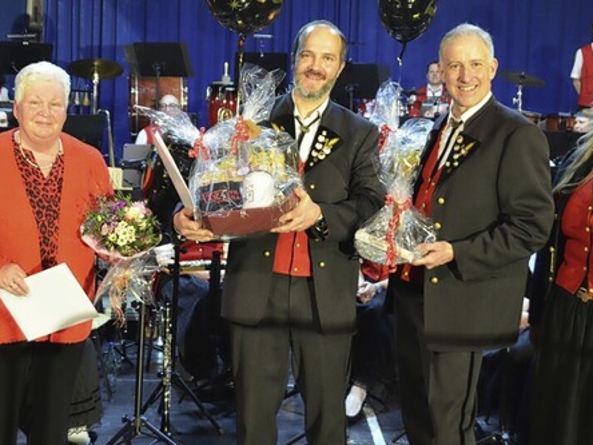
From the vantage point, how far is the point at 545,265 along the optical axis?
12.4ft

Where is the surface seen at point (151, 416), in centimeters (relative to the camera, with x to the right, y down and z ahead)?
(-92, 123, 562)

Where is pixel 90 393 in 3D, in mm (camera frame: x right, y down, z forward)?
(-989, 819, 4238)

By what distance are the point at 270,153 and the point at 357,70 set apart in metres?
7.68

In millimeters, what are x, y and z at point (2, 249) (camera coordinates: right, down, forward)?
(-1090, 99, 3263)

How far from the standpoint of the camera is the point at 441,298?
11.1 ft

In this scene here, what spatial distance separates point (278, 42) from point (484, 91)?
1172 centimetres

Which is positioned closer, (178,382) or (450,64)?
(450,64)

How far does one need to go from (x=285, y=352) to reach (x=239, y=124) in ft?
3.01

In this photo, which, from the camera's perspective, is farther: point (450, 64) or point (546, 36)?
point (546, 36)

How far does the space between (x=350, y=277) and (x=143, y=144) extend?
5.87 m

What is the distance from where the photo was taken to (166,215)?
153 inches

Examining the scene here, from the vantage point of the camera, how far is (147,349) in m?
6.68

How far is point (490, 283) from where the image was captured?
11.1ft

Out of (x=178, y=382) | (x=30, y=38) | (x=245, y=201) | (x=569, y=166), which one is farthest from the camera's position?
(x=30, y=38)

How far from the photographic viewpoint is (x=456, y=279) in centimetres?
336

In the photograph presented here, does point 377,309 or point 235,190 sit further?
point 377,309

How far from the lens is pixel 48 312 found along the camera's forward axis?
319 cm

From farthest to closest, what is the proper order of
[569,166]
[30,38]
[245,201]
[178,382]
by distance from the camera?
[30,38] > [178,382] > [569,166] > [245,201]

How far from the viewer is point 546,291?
3733 mm

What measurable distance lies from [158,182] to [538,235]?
1561mm

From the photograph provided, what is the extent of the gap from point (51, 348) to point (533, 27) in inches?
513

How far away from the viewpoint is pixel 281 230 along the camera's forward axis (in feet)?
10.3
